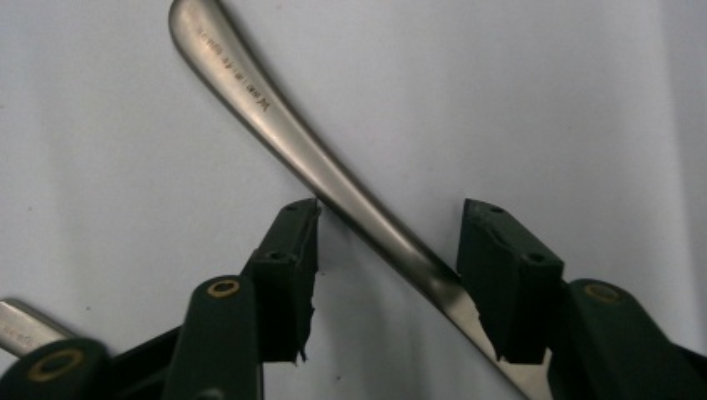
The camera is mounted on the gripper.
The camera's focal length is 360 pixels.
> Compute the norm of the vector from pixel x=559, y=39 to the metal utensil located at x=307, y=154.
It comes to 0.097 m.
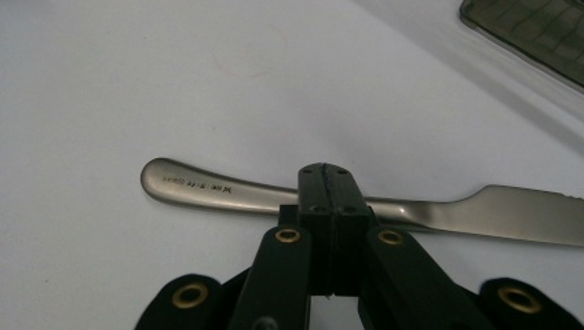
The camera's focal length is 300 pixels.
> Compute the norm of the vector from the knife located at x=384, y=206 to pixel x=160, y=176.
It comes to 0.089 m.
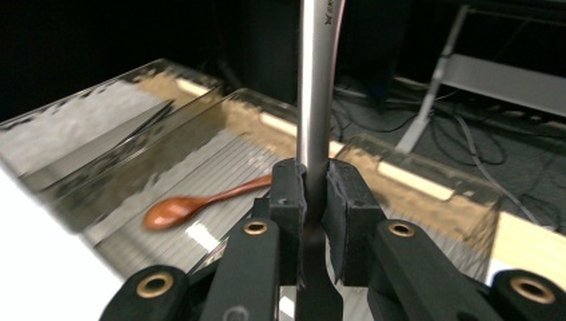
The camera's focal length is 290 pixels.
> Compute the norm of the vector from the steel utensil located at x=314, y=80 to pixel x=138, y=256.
It comes to 0.304 m.
